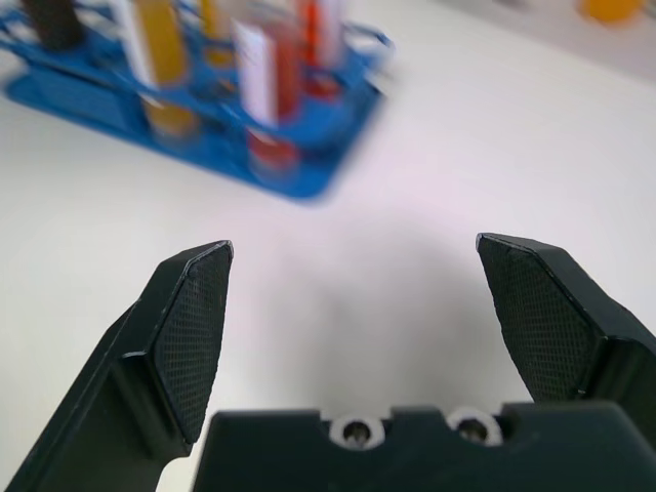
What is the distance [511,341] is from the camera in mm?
87

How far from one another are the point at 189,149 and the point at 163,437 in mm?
206

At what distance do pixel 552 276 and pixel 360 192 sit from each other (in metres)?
0.17

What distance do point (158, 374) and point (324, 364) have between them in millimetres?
117

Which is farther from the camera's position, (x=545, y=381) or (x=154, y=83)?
(x=154, y=83)

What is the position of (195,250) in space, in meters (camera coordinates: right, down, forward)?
(-0.029, 0.001, 0.092)

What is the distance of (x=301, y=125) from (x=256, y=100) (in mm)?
28

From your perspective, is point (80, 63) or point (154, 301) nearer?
point (154, 301)

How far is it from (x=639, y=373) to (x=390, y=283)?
0.14 m

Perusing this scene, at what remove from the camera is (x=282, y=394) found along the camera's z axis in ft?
0.53

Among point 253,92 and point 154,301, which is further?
point 253,92

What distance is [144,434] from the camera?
0.208 feet

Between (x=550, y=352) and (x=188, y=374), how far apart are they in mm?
65

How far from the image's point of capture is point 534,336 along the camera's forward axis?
0.255 feet

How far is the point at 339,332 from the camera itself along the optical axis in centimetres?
18.0

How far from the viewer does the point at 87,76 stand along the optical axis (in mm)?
223

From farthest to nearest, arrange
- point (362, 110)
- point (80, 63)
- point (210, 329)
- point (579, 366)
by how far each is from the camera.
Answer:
point (362, 110)
point (80, 63)
point (210, 329)
point (579, 366)

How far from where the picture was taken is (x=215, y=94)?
0.716 feet

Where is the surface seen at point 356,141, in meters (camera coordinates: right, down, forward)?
(0.021, -0.068, 0.266)

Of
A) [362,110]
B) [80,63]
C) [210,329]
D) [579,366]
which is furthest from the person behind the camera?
[362,110]

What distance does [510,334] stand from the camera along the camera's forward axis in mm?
88

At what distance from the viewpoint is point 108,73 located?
0.732 feet

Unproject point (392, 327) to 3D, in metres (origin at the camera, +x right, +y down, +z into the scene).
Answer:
(0.031, 0.037, 0.183)
